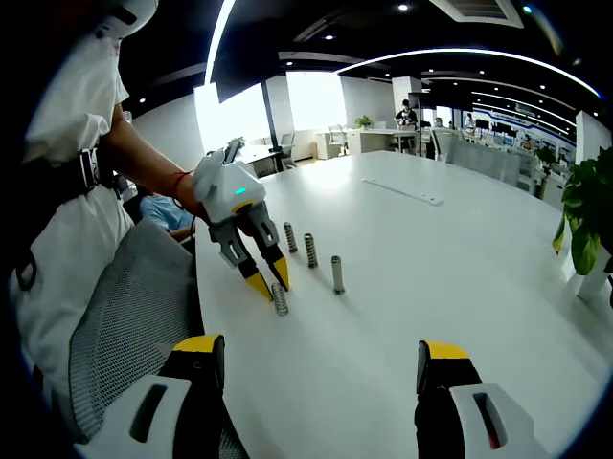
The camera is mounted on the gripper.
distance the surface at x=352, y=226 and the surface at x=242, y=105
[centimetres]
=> 439.1
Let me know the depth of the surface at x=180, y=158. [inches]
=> 127.4
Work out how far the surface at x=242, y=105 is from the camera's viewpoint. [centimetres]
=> 333.0
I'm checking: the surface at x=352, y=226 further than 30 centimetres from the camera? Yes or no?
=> yes
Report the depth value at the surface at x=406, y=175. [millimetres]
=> 699
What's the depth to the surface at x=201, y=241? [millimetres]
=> 462
